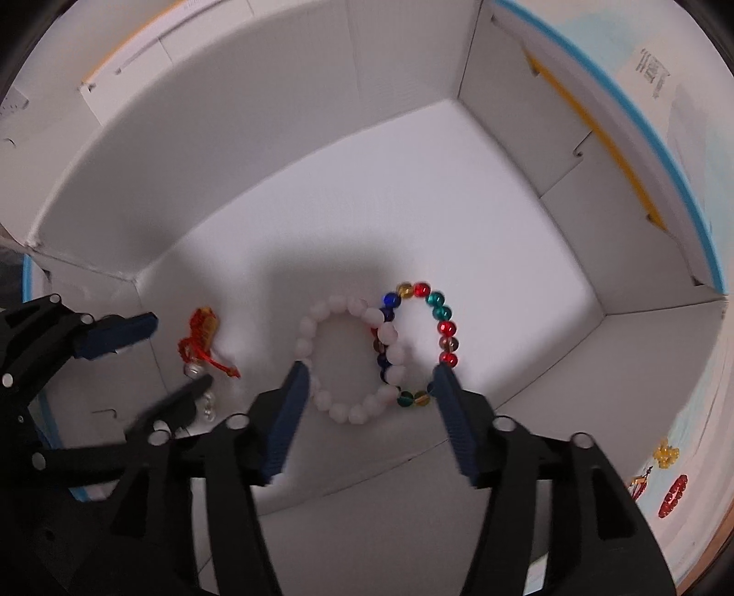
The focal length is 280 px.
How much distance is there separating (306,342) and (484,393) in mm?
111

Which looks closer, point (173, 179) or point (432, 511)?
point (432, 511)

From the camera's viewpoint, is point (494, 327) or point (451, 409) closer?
point (451, 409)

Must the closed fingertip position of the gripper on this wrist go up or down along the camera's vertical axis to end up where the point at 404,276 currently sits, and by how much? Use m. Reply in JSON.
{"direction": "up", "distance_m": 0.050}

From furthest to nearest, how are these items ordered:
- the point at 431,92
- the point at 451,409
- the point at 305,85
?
the point at 431,92 > the point at 305,85 > the point at 451,409

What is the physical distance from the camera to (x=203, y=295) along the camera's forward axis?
169 mm

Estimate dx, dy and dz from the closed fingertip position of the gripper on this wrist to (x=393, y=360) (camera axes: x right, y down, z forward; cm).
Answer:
(0.9, -0.3, 2.3)

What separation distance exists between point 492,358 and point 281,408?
0.126m

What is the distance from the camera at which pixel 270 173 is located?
0.177m

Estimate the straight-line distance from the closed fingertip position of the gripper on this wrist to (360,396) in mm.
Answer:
35

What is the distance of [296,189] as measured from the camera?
178 mm

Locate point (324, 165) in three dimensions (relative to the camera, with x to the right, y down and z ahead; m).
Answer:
(-0.035, -0.093, 0.180)

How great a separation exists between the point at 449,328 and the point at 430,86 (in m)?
0.177

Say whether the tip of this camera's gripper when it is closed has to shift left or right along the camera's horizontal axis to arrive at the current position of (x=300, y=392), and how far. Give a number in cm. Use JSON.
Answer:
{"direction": "left", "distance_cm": 2.9}

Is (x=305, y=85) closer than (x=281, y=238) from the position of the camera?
Yes

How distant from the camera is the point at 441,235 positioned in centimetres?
17.0

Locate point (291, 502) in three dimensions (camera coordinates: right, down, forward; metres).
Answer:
(-0.055, 0.136, 0.147)

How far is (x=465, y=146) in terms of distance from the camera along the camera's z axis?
0.180 meters

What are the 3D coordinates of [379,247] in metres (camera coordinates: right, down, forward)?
(0.003, -0.031, 0.170)

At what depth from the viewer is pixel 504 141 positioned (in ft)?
0.588

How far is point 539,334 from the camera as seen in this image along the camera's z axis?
159mm

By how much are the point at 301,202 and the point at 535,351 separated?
18.1cm

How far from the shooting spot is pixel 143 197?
12.1 centimetres

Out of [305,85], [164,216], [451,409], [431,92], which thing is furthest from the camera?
[431,92]

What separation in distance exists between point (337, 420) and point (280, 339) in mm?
59

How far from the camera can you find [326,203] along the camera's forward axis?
175 millimetres

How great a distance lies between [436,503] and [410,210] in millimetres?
167
